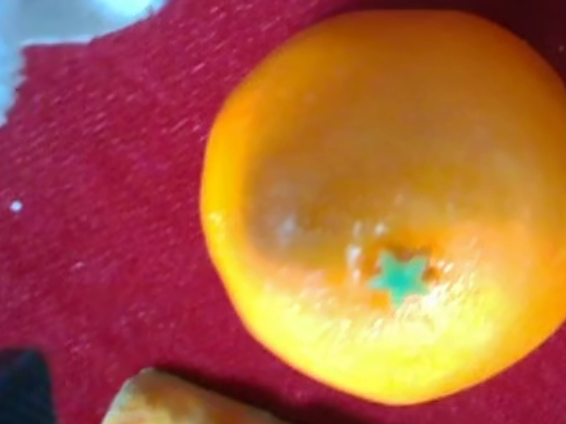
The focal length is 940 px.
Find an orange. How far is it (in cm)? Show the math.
Location: (400, 202)
Endpoints: (315, 26), (490, 376)
Size in the image = √((490 − 315)² + (376 − 26)²) = 391 px
Physical size ≈ 7.1 cm
Depth = focal length × physical size / size in the image = 940 × 7.1 / 391 = 17.1 cm
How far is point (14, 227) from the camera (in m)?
0.227
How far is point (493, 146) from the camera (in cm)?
15.5
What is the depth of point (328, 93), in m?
0.159
